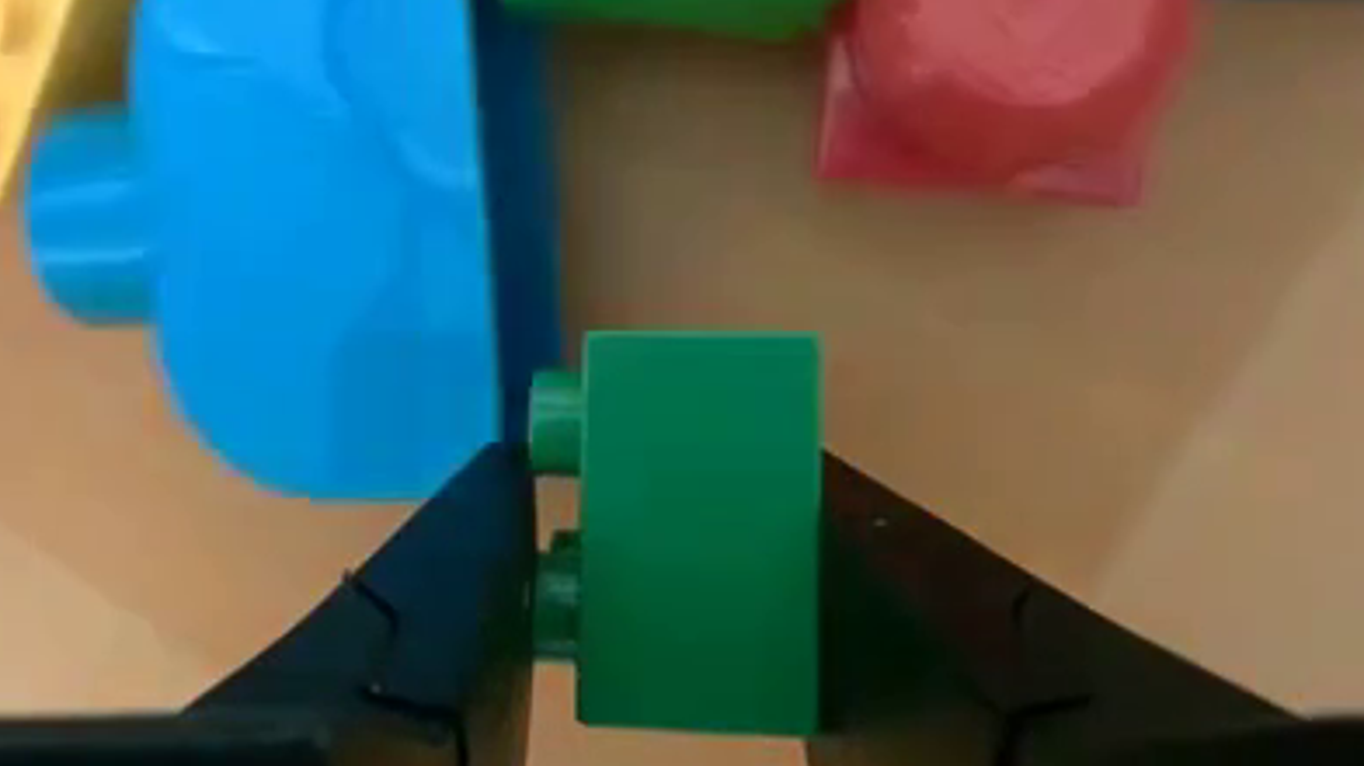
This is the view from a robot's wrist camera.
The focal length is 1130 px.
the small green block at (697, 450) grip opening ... 0.019 m
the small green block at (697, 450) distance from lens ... 0.090 m
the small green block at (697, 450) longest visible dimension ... 0.031 m
